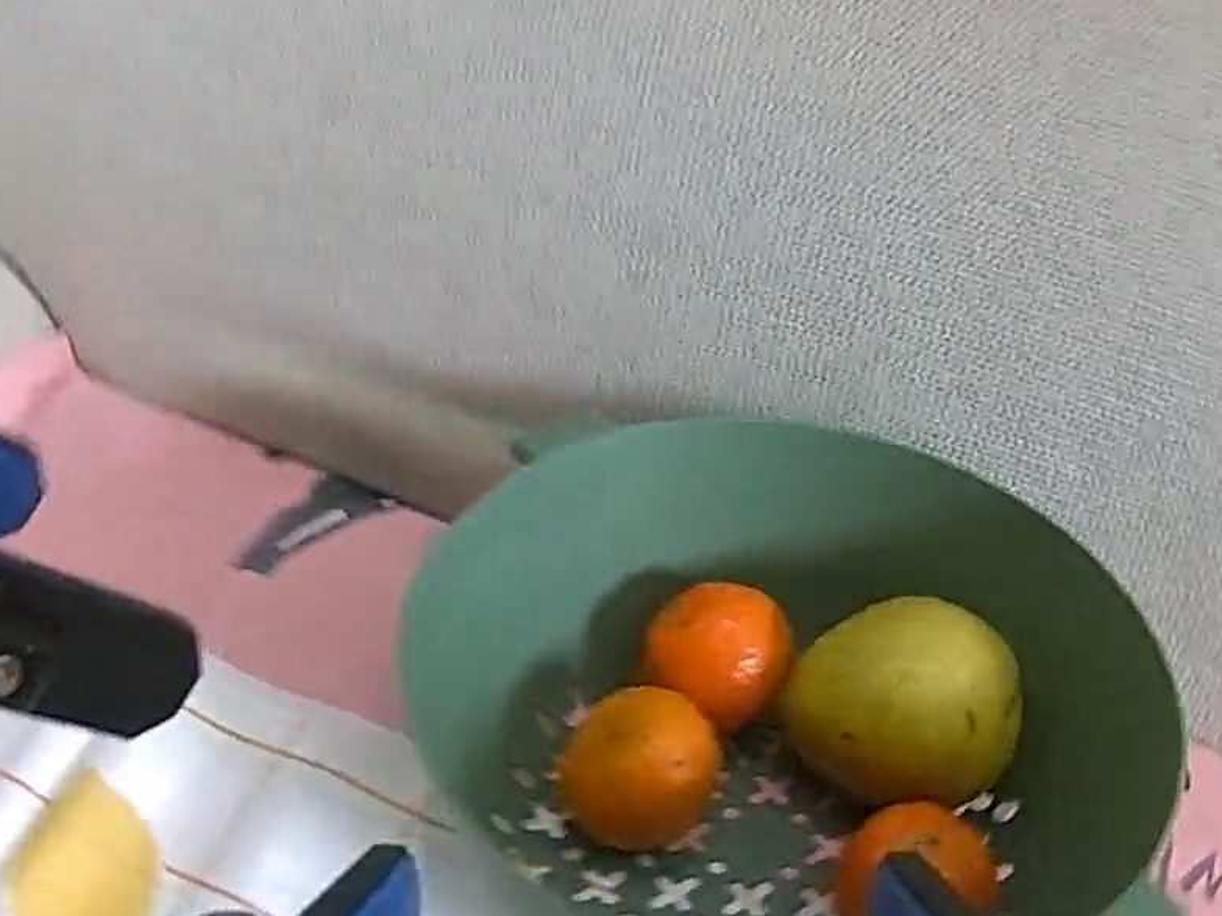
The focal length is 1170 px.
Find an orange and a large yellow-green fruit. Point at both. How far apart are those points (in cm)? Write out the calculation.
Orange: at (643, 760), depth ≈ 29.4 cm
Large yellow-green fruit: at (902, 704), depth ≈ 29.9 cm
Difference across the image ≈ 6.8 cm
Depth difference = 29.9 − 29.4 = 0.5 cm
Distance = √(difference across the image² + depth difference²) = √(6.8² + 0.5²) = 6.8 cm
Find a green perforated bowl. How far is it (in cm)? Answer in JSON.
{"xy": [529, 662], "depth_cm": 33.1}
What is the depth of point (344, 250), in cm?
40.8
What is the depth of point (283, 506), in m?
0.42
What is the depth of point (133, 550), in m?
0.40
